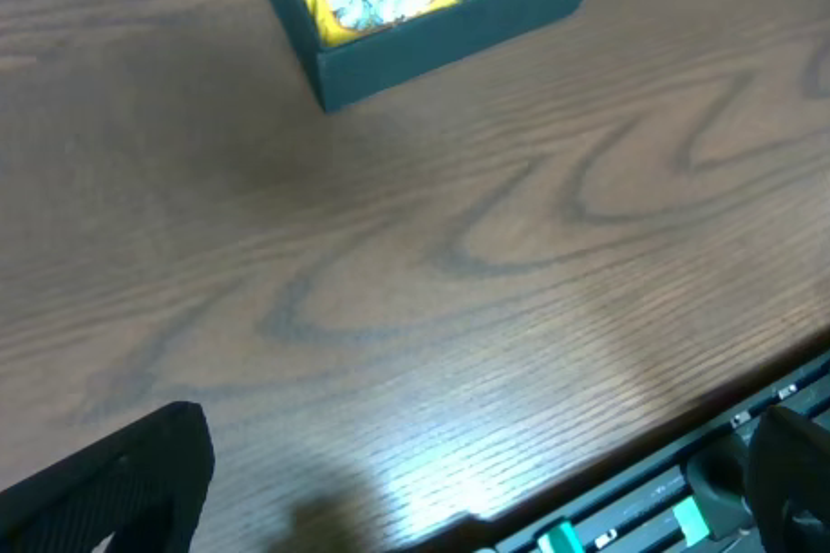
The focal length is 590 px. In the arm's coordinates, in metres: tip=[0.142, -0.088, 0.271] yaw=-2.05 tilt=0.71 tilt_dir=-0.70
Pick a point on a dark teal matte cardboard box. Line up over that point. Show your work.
Dark teal matte cardboard box: pixel (355, 67)
Going straight down, the gripper lands at: (386, 386)
Gap right in the image ≈ -0.029 m
Gap up in the image ≈ 0.188 m
Image right, in the arm's axes = (cos(yaw), sin(yaw)) = (cos(-2.05), sin(-2.05)) = (-0.461, -0.887)
Image up, in the arm's axes = (-sin(yaw), cos(yaw)) = (0.887, -0.461)
Move = gap right · image right + gap up · image up = -0.029 · (-0.461, -0.887) + 0.188 · (0.887, -0.461) = (0.180, -0.061) m
Target = tip + move = (0.142, -0.088) + (0.180, -0.061) = (0.322, -0.149) m
Length of the move = √(0.180² + (-0.061)²) = 0.190 m
Lined up already (within 0.02 m)? 0.190 ≥ 0.02, so no
